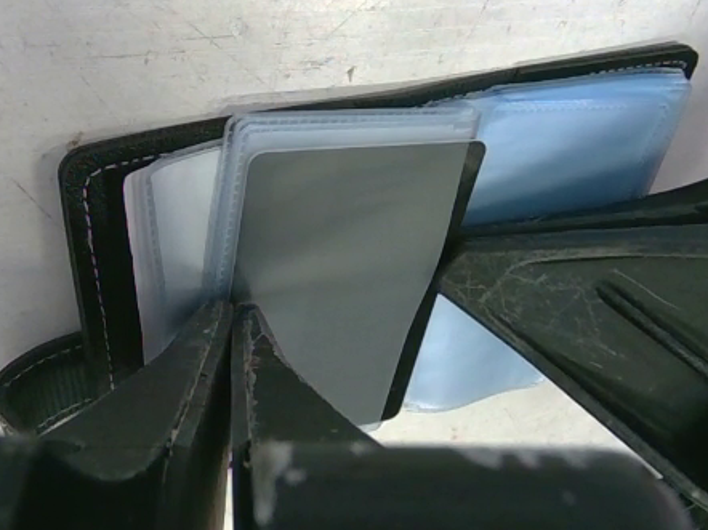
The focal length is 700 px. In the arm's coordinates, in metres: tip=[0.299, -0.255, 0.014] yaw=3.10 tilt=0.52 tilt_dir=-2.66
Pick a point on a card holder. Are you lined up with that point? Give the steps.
Card holder: at (31, 383)
Spot straight below the gripper: (218, 293)
Offset right in the picture ≈ -0.043 m
Offset up in the picture ≈ -0.004 m
Picture right, in the arm's axes = (cos(yaw), sin(yaw)) = (cos(3.10), sin(3.10)) = (-0.999, 0.042)
Picture up, in the arm's axes = (-sin(yaw), cos(yaw)) = (-0.042, -0.999)
Move = offset right · picture right + offset up · picture up = -0.043 · (-0.999, 0.042) + (-0.004) · (-0.042, -0.999) = (0.043, 0.002) m
Goal = tip + move = (0.299, -0.255) + (0.043, 0.002) = (0.342, -0.253) m
Length of the move = √(0.043² + 0.002²) = 0.043 m
Lined up (within 0.02 m)? 0.043 ≥ 0.02, so no
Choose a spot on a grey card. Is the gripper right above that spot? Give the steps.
Grey card: at (351, 210)
Spot straight below the gripper: (218, 293)
Offset right in the picture ≈ 0.027 m
Offset up in the picture ≈ 0.019 m
Picture right, in the arm's axes = (cos(yaw), sin(yaw)) = (cos(3.10), sin(3.10)) = (-0.999, 0.042)
Picture up, in the arm's axes = (-sin(yaw), cos(yaw)) = (-0.042, -0.999)
Move = offset right · picture right + offset up · picture up = 0.027 · (-0.999, 0.042) + 0.019 · (-0.042, -0.999) = (-0.028, -0.018) m
Goal = tip + move = (0.299, -0.255) + (-0.028, -0.018) = (0.271, -0.273) m
Length of the move = √((-0.028)² + (-0.018)²) = 0.033 m
Lined up (within 0.02 m)? 0.033 ≥ 0.02, so no
